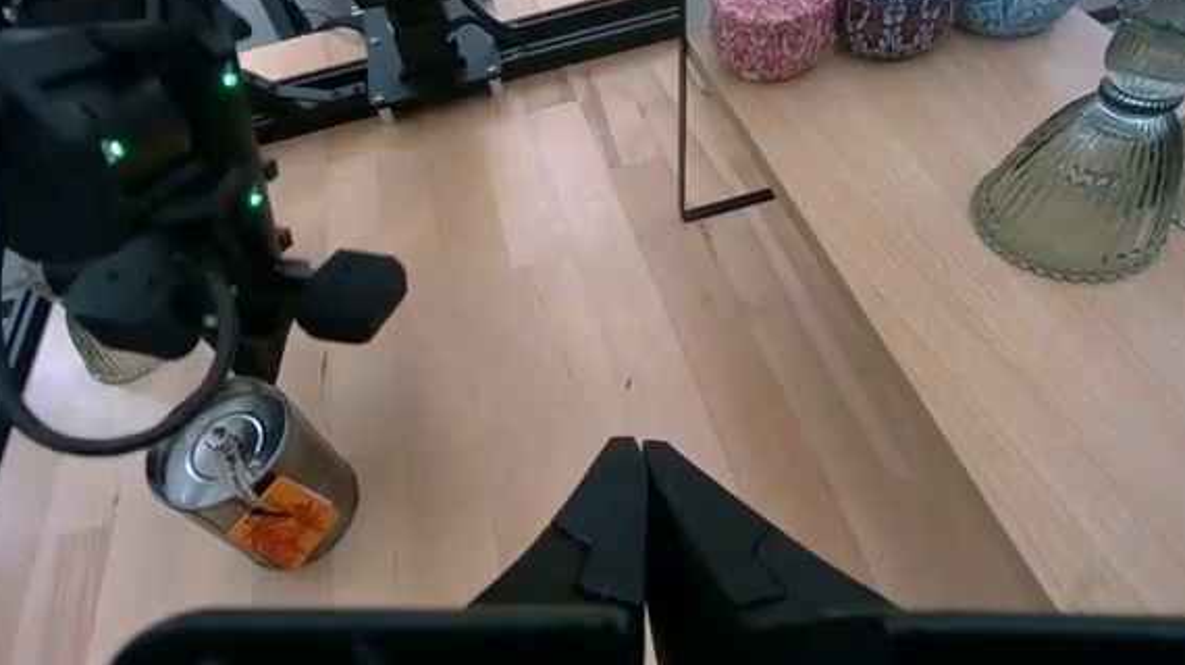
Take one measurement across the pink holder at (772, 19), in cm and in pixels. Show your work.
Physical span: about 6.1 cm
Edge pixels: (712, 33), (834, 33)
Span in the image = 834 - 712 = 122 px
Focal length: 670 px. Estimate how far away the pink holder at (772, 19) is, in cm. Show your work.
Depth = focal length * physical span / span in the image = 670 * 6.1 / 122 = 33.5 cm
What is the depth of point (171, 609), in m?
0.383
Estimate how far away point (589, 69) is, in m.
0.638
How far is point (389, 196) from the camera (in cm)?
57.0
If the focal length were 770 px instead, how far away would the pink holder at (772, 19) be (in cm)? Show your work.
Depth = focal length * physical span / span in the image = 770 * 6.1 / 122 = 38.5 cm
